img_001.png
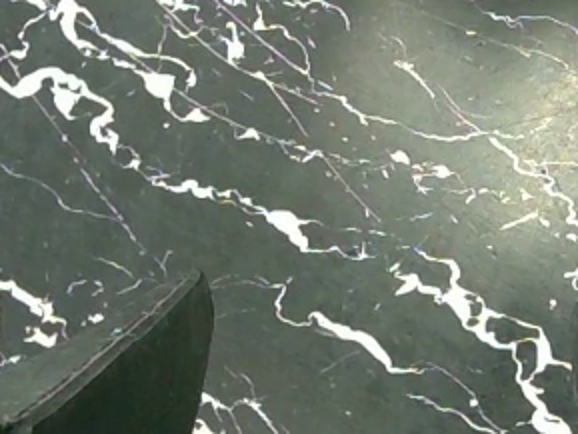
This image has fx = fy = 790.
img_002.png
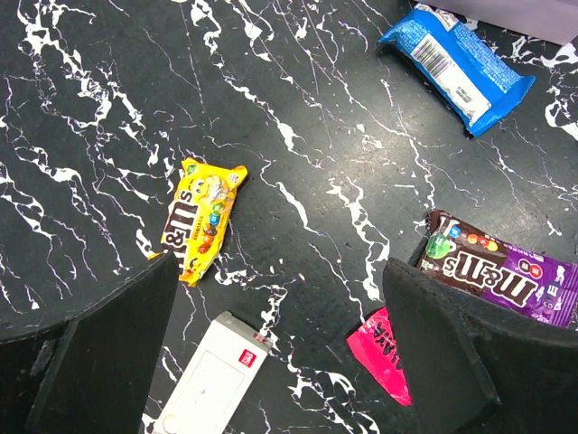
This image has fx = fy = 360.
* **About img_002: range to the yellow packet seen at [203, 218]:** 319 millimetres
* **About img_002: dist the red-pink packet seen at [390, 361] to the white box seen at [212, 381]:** 154 millimetres
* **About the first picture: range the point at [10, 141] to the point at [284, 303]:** 196 millimetres
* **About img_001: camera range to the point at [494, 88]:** 366 millimetres
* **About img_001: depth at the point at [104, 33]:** 457 millimetres
